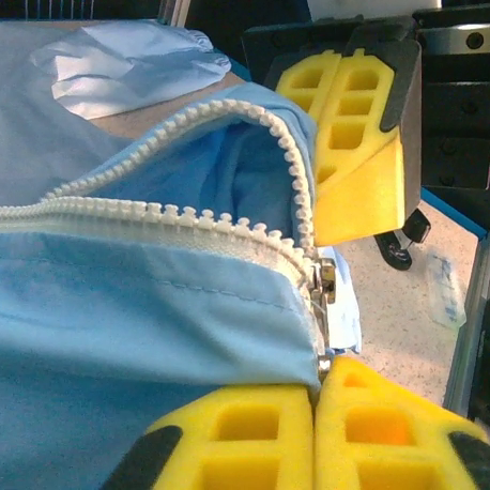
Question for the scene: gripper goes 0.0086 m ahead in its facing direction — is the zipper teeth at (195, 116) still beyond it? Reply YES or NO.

YES

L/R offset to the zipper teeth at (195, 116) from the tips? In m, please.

left: 0.025 m

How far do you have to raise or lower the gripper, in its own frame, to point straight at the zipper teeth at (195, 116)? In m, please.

up: 0.055 m

